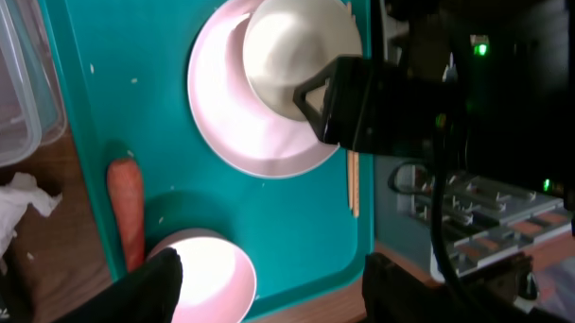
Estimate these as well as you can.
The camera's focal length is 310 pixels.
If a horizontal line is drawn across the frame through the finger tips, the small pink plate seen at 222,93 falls above it.
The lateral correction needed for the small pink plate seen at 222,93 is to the left.
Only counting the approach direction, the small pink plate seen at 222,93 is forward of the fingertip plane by 227 millimetres.
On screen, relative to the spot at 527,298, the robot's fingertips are higher.
